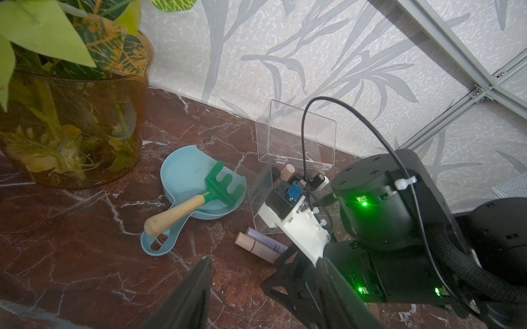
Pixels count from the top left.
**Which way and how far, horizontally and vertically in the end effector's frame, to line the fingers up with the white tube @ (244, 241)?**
left: 28 mm, down: 148 mm

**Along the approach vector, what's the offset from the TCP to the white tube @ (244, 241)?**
147 mm

